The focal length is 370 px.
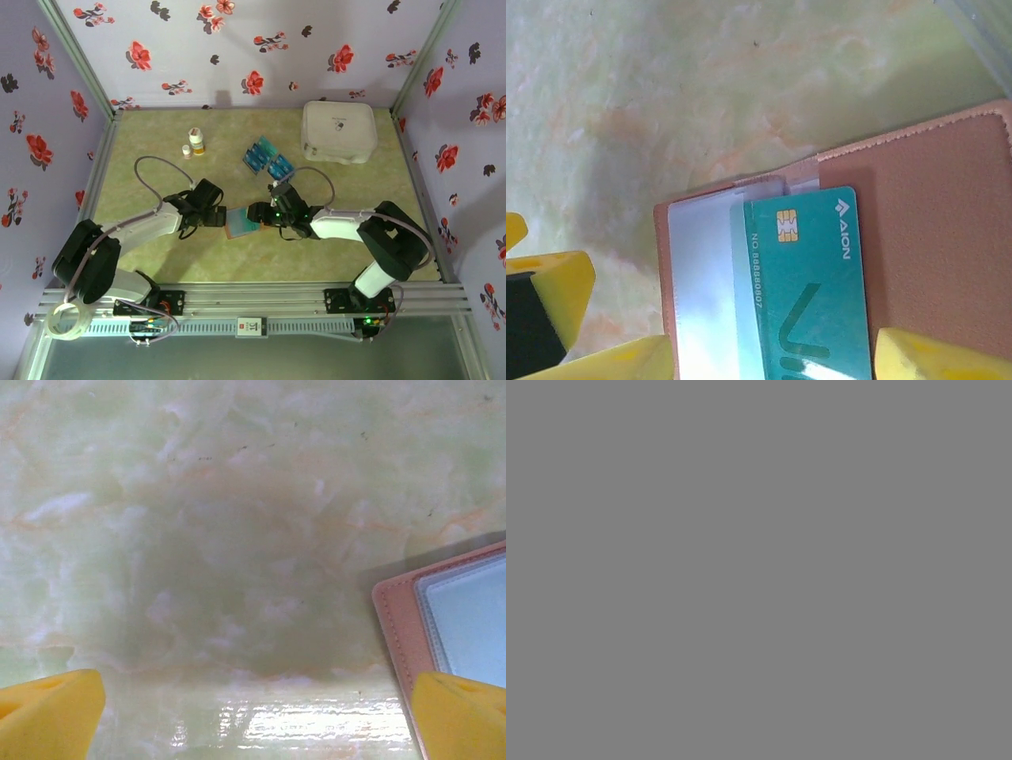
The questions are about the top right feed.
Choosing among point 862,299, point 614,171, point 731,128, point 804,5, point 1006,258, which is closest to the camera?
point 1006,258

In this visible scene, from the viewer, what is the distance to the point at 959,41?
0.106 meters

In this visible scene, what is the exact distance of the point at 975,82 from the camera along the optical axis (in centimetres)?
10.2

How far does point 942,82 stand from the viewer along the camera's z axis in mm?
108

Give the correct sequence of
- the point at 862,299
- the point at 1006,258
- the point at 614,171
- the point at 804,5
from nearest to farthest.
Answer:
the point at 1006,258, the point at 862,299, the point at 804,5, the point at 614,171

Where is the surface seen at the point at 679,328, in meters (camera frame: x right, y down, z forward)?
(-0.037, 0.064, 0.172)

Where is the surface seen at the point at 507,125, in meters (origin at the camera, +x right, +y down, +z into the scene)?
(-0.277, -0.070, 0.415)

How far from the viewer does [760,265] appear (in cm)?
13.5

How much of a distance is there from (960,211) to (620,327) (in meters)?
0.202

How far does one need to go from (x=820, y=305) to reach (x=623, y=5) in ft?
0.750

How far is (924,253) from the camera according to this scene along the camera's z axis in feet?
0.339

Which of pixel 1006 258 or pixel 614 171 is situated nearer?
pixel 1006 258

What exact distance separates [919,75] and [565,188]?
27.1cm

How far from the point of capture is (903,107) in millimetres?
116

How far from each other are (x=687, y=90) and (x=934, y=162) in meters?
0.131

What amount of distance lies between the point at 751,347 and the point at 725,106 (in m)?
0.104

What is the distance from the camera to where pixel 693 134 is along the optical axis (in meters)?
0.187

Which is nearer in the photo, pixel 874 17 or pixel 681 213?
pixel 874 17

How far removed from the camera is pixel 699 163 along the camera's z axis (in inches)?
7.20

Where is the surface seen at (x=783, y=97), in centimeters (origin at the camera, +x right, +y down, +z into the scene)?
(1.0, -3.7, 14.9)

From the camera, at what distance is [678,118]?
19.7 cm

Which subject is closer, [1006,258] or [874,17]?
[1006,258]
